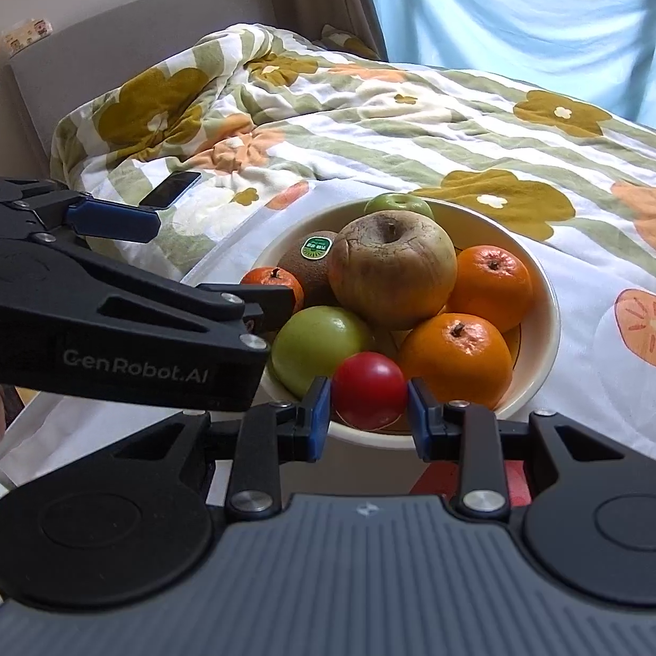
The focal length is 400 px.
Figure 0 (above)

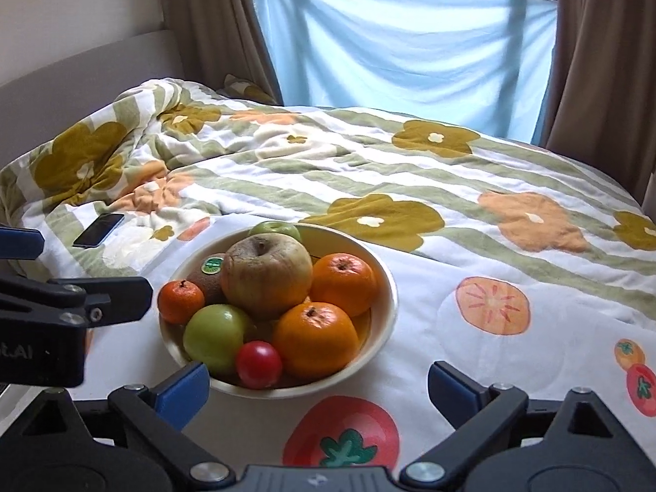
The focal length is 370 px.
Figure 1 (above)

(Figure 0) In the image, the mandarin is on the right.
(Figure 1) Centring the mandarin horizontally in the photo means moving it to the right.
